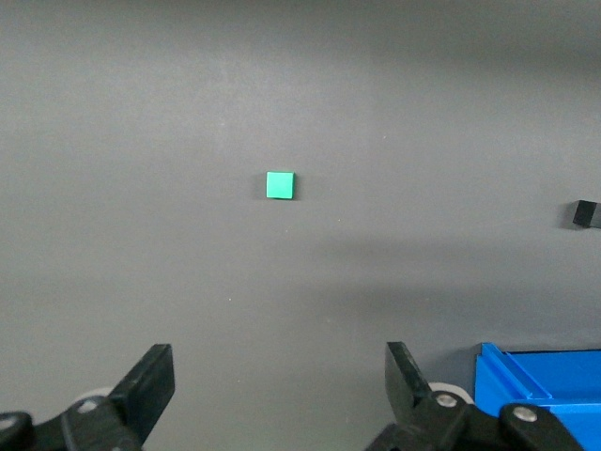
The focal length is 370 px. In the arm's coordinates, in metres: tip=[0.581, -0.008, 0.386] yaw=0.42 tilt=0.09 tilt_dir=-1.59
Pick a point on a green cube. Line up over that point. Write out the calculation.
Green cube: pixel (280, 182)
Going straight down, the gripper lands at: (306, 228)
Gap right in the image ≈ -0.034 m
Gap up in the image ≈ 0.070 m
Image right, in the arm's axes = (cos(yaw), sin(yaw)) = (cos(0.42), sin(0.42)) = (0.913, 0.408)
Image up, in the arm's axes = (-sin(yaw), cos(yaw)) = (-0.408, 0.913)
Move = gap right * image right + gap up * image up = -0.034 * (0.913, 0.408) + 0.070 * (-0.408, 0.913) = (-0.060, 0.050) m
Goal = tip + move = (0.581, -0.008) + (-0.060, 0.050) = (0.521, 0.042) m
Length of the move = sqrt((-0.060)^2 + 0.050^2) = 0.078 m
Lined up before the move (within 0.02 m)? 0.078 >= 0.02, so no
